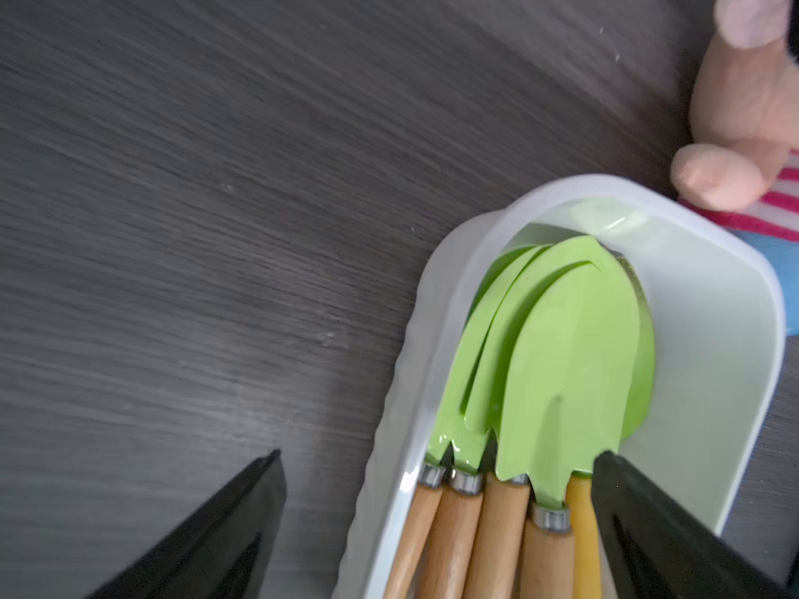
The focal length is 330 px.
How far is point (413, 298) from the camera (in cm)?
15.0
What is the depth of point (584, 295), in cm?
14.2
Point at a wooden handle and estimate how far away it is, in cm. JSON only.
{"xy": [491, 575], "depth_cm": 14.4}
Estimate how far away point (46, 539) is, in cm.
11.9
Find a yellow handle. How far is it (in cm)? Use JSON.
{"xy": [578, 504], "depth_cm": 15.4}
